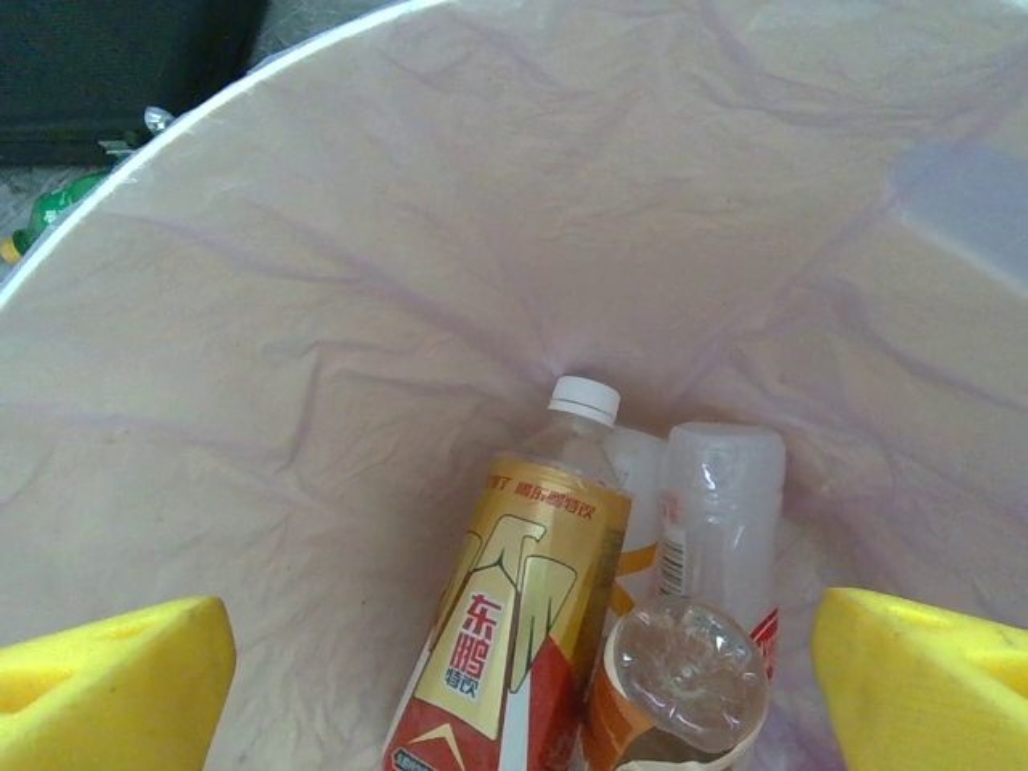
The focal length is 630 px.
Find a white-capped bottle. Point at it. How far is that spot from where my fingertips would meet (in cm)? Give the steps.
Where the fingertips would meet: at (523, 623), depth ≈ 9.3 cm
White-capped bottle: at (723, 477), depth ≈ 27.0 cm
Ahead = object depth - fingertip depth = 27.0 - 9.3 = 17.7 cm
Right of the fingertips ≈ 8.8 cm
Down from the fingertips ≈ 0.4 cm
Distance = √(ahead² + right² + down²) = √(17.7² + 8.8² + 0.4²) = 19.8 cm
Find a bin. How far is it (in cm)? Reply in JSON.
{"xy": [736, 209], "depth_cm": 14.5}
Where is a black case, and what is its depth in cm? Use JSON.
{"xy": [84, 63], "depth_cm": 51.7}
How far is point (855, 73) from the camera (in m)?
0.100
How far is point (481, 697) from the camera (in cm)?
23.3
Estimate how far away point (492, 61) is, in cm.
11.6
